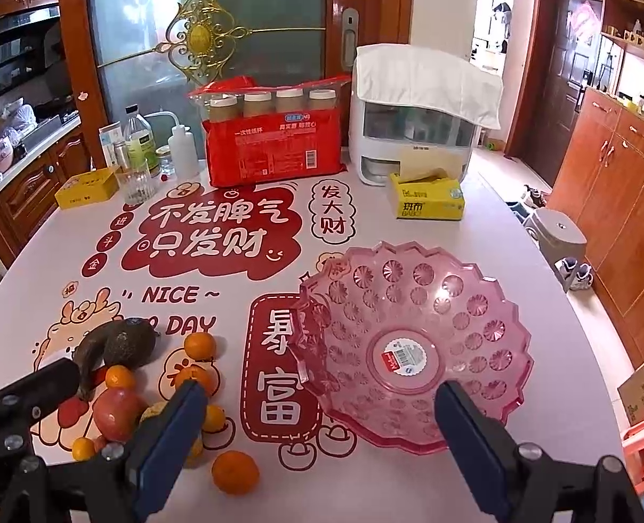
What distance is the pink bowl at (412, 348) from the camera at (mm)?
386 millimeters
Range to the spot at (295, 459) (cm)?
29 centimeters
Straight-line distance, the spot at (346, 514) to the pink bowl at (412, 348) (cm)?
22 centimeters
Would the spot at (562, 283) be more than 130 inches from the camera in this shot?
no
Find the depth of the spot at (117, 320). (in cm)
39 centimeters
